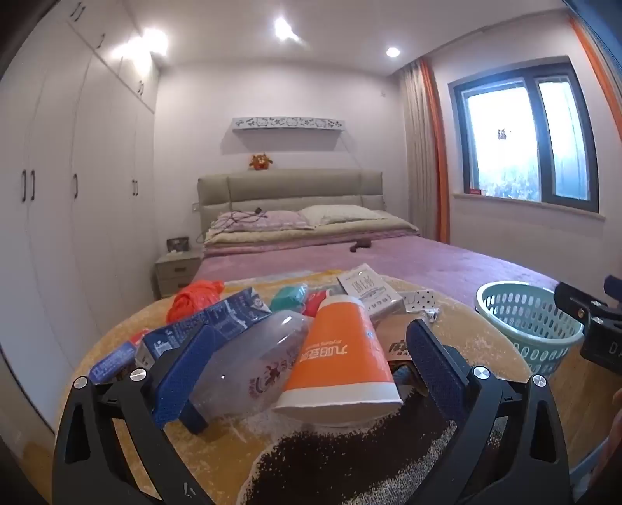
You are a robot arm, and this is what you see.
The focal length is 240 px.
Distance from camera: which is greater, the surface at [332, 141] or the surface at [503, 217]?
1) the surface at [503, 217] 2) the surface at [332, 141]
2) the surface at [332, 141]
How far is the surface at [314, 154] beyond the surface at [447, 355] as seen from the camera?
1) 1.2 metres 2) 4.3 metres 3) 2.3 metres
3) 2.3 metres
From the camera's point of view, how much farther is the surface at [388, 258] than the surface at [434, 408]?
1) 1.1 metres 2) 0.7 metres
1) 1.1 metres
Straight-line distance, the surface at [332, 141] to the surface at [503, 217]?
1) 1.9 metres 2) 1.0 metres 3) 0.5 metres 4) 0.3 metres
1) 1.9 metres
What's the camera depth reading for the surface at [260, 320]?
1) 0.3 metres 2) 0.2 metres
2) 0.2 metres
